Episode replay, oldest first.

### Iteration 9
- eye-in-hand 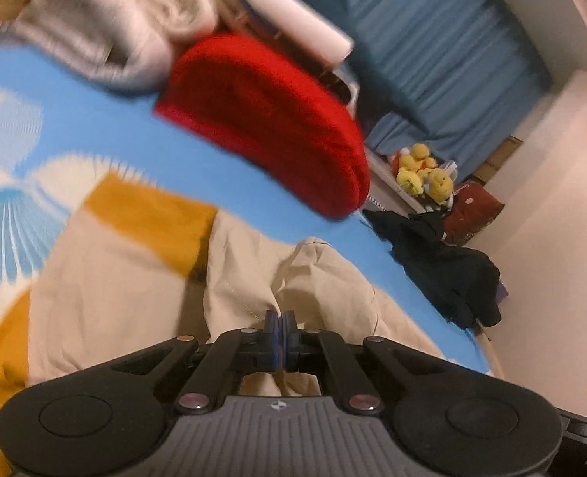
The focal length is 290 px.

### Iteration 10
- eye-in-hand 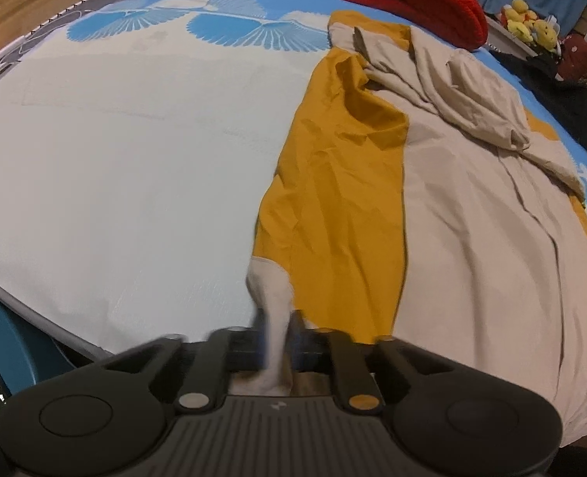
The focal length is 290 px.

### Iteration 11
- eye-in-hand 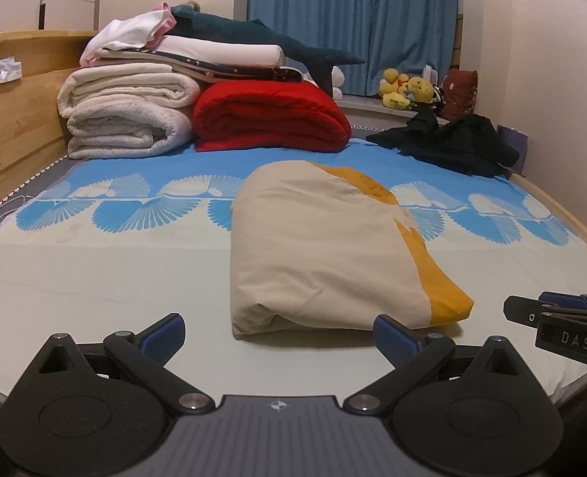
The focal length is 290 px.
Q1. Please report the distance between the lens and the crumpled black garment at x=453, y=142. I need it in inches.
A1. Somewhere near 42.6 inches.

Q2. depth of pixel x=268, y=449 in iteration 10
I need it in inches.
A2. Maybe 1.7 inches.

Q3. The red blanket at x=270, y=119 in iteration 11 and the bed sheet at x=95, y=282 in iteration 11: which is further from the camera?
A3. The red blanket is the farther one.

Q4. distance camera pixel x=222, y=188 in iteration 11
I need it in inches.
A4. Pixel x=222, y=188 in iteration 11 sits about 29.0 inches away.

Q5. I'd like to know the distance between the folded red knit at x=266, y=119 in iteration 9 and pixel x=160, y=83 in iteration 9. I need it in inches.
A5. I'd say 10.2 inches.

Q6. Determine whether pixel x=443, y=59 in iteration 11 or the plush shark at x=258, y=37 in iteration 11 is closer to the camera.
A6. It's the plush shark at x=258, y=37 in iteration 11.

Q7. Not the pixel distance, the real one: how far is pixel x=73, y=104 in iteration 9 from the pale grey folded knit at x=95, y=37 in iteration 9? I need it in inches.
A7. Straight line: 8.4 inches.

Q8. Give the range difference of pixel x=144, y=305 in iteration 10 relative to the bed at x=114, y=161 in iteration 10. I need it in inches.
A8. Estimated -2.0 inches.

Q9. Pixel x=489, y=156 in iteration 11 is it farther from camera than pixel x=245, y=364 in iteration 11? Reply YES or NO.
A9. YES

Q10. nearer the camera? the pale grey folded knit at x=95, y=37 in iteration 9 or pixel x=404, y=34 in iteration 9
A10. I'd say the pale grey folded knit at x=95, y=37 in iteration 9.

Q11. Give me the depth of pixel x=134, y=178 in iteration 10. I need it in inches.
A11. It's about 8.6 inches away.

